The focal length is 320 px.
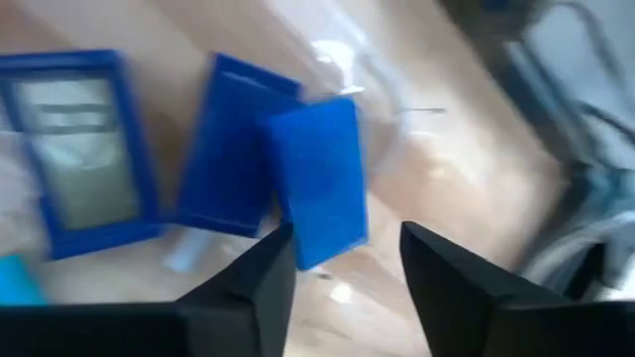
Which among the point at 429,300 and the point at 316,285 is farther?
the point at 316,285

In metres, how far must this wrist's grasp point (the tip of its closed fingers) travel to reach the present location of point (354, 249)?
0.063

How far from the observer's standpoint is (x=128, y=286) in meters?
0.127

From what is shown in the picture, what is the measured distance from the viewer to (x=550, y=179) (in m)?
0.224

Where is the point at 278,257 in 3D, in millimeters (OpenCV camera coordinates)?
(-11, 19, 77)

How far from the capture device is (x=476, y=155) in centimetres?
19.0

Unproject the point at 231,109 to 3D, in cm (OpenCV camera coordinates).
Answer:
(-3.3, -2.5, 11.4)

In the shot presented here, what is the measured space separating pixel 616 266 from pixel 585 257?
0.091 ft

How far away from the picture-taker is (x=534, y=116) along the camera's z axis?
201 mm

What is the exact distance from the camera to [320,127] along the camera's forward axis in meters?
0.116

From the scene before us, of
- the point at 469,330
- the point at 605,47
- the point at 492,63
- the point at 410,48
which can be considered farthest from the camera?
the point at 605,47

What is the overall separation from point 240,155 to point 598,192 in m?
0.261

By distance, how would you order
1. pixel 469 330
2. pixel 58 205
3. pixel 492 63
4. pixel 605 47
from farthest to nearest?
pixel 605 47, pixel 492 63, pixel 58 205, pixel 469 330

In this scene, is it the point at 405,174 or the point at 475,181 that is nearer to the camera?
the point at 405,174

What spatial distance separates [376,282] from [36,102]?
0.163 meters

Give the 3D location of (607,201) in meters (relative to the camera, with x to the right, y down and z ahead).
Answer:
(0.212, 0.017, 0.236)

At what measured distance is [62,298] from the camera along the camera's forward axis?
0.383 ft

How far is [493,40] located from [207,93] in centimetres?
15.3

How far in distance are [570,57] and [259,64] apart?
0.189 meters

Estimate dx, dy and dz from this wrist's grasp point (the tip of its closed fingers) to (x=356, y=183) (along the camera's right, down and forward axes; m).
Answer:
(0.003, -0.016, 0.019)

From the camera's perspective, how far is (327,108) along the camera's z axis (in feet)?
0.382

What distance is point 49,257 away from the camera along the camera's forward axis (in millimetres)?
101

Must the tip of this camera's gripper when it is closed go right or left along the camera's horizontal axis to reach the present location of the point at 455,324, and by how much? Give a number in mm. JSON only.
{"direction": "right", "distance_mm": 19}

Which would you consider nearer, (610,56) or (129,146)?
(129,146)

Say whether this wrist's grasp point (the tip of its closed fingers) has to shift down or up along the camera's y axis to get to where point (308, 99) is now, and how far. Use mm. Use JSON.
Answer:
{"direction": "up", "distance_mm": 54}

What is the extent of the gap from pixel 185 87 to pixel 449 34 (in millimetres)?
134

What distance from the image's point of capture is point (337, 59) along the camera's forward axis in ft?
0.477
